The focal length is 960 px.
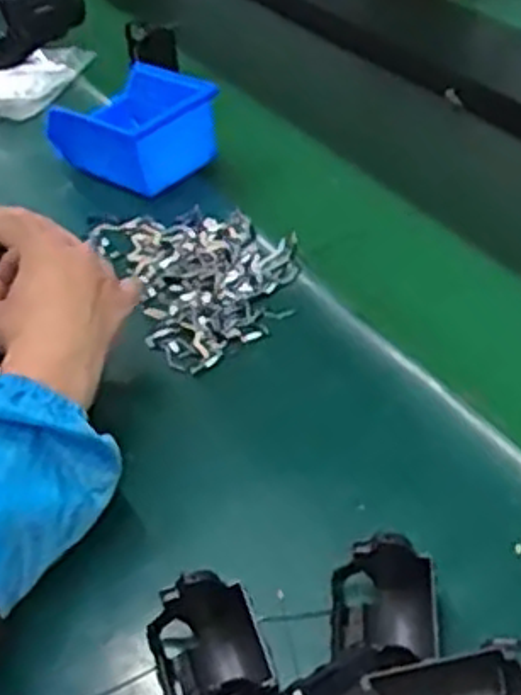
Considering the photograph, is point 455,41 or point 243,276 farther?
point 455,41

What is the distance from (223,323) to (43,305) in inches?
6.01

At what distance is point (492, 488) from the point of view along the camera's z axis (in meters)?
0.559

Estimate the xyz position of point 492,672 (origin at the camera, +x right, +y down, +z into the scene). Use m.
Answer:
(0.100, 0.139, 0.410)

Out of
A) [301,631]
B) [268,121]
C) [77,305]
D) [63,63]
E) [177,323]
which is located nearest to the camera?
[301,631]

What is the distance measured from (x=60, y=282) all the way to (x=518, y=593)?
13.09 inches

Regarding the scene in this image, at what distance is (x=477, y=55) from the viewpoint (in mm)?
1316

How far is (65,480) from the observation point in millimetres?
547

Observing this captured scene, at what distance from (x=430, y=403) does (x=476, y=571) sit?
0.416ft

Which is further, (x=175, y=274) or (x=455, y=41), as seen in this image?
(x=455, y=41)

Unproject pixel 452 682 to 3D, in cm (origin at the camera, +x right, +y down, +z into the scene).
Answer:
(8.2, 14.2, 40.7)

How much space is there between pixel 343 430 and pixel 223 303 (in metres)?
0.165

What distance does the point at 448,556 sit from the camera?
538 millimetres

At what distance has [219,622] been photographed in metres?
0.505

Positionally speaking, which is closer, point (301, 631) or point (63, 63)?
point (301, 631)

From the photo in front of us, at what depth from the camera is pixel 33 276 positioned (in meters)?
0.609

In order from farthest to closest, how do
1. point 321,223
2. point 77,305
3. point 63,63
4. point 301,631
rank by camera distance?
point 63,63 > point 321,223 > point 77,305 > point 301,631

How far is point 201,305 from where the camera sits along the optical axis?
734mm

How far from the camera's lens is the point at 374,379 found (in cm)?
64.6

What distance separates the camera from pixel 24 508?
1.695 feet

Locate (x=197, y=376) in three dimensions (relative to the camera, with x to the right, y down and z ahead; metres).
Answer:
(-0.044, 0.020, 0.688)

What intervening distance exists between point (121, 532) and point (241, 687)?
0.178 metres

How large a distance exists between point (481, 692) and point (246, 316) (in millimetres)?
372
